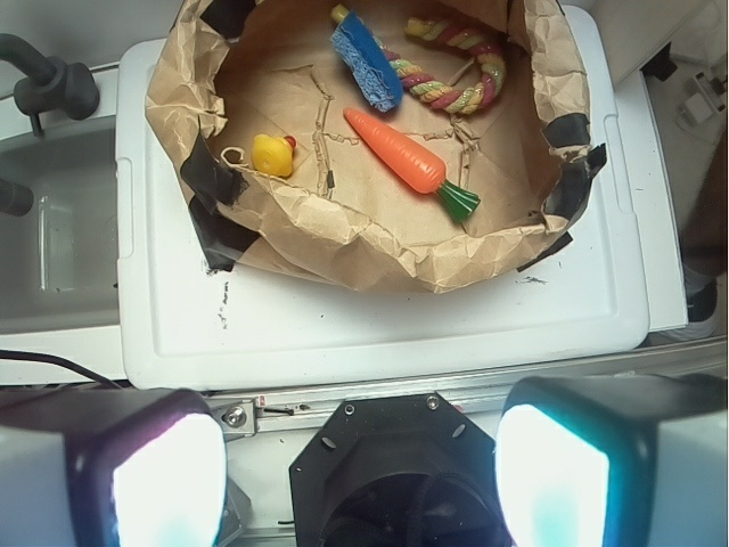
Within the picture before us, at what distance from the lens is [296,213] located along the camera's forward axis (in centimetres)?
18.3

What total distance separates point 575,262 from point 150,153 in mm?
358

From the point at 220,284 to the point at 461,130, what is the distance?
22.4cm

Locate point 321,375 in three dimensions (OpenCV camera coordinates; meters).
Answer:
(-0.019, 0.074, 0.289)

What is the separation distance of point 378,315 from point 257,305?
0.094m

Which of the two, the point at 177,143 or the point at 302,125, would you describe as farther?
the point at 302,125

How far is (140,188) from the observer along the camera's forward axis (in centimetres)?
30.3

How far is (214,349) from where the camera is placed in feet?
0.960

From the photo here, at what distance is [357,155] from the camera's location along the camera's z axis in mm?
293

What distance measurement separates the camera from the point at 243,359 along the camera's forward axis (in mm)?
291

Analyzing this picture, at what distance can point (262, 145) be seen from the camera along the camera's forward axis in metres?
0.273

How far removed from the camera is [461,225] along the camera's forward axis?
0.933ft

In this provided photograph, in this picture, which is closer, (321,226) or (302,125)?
(321,226)

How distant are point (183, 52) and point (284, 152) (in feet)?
0.306

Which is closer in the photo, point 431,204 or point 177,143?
point 177,143

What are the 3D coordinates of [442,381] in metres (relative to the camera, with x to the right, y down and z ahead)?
(0.074, 0.079, 0.289)

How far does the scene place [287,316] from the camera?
29.3 cm

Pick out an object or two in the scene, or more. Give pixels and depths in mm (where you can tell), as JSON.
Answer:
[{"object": "brown paper basket", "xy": [376, 245]}, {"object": "yellow duck", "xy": [272, 154], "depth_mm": 273}]
